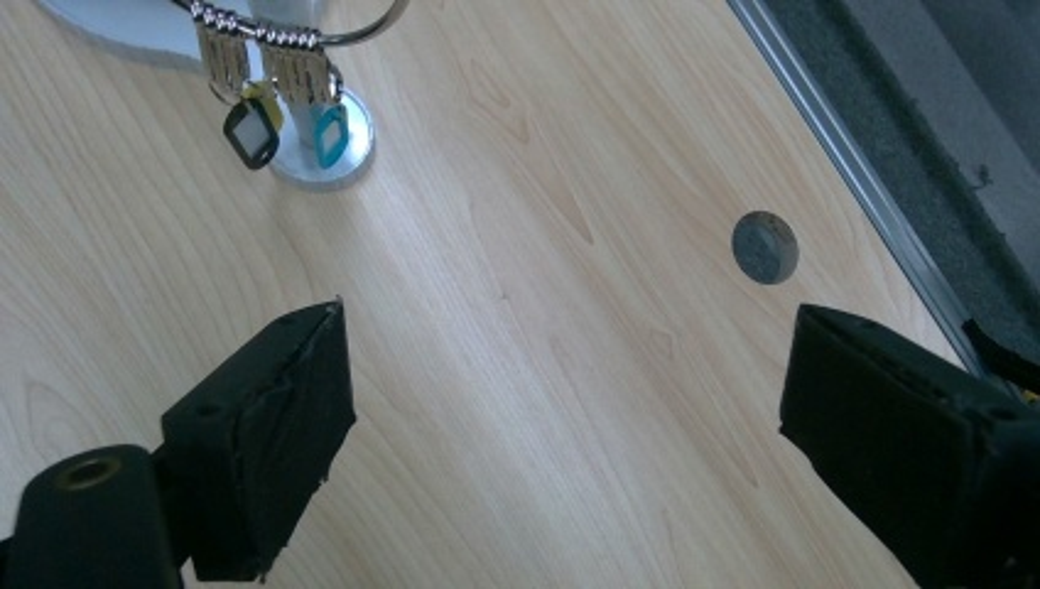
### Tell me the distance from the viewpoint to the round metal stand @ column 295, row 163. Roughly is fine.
Around 11 inches.

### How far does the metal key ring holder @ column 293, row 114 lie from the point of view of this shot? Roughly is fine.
Somewhere near 10 inches.

